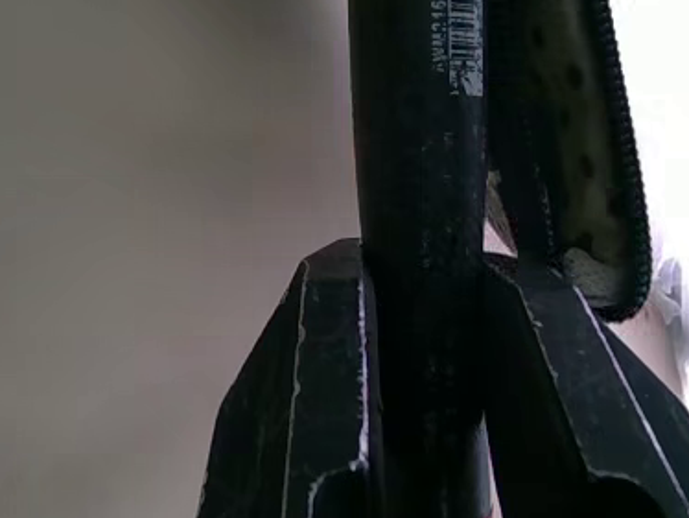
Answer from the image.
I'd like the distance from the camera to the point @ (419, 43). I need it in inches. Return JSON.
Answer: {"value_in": 3.3}
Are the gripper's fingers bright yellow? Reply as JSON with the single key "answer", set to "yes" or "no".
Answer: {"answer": "no"}
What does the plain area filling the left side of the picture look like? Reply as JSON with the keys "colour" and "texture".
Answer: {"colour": "greyish beige", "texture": "smooth"}
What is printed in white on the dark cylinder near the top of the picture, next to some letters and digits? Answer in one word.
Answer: Barcode
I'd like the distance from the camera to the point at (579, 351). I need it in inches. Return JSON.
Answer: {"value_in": 2.8}
